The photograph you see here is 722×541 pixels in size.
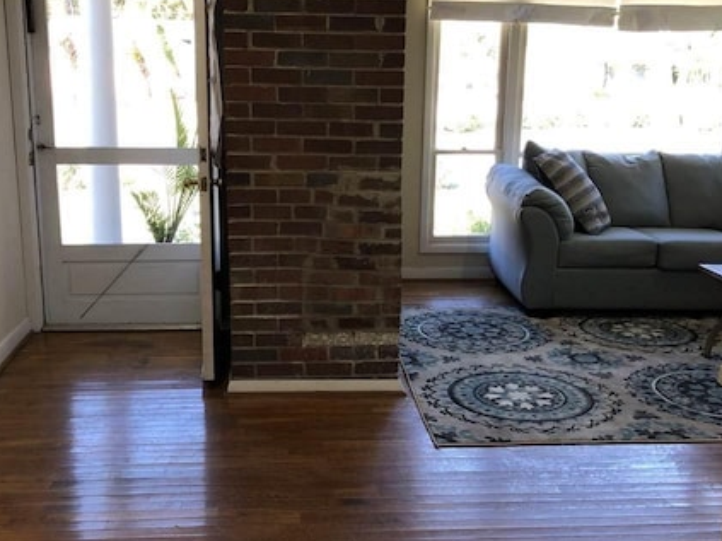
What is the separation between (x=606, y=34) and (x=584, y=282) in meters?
1.81

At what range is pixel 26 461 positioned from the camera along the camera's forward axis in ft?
8.64

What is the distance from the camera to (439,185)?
17.2 ft

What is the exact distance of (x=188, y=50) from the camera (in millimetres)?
3887

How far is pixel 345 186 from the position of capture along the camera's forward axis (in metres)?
3.18

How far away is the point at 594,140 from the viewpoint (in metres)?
5.28

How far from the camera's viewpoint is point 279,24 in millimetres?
3030

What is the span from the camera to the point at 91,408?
3.08 metres

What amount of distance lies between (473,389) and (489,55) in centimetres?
260

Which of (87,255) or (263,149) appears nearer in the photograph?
(263,149)

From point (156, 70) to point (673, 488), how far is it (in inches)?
116

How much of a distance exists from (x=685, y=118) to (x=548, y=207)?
170 centimetres

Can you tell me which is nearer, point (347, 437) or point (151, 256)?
point (347, 437)

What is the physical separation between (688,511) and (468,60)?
3.39 m

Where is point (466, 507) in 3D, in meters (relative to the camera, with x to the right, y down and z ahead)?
(0.32, 0.73, 2.41)

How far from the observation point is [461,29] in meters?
5.03

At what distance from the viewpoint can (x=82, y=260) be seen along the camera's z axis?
402 centimetres

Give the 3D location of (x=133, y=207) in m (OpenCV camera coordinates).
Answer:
(-1.17, -0.32, 4.00)

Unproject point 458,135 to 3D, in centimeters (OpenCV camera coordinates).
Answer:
(64, -89, 520)

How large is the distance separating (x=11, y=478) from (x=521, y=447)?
5.71 feet

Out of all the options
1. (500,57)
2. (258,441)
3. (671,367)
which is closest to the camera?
(258,441)

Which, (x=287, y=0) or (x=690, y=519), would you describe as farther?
(x=287, y=0)

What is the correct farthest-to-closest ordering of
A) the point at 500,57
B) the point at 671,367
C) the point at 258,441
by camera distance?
the point at 500,57 → the point at 671,367 → the point at 258,441
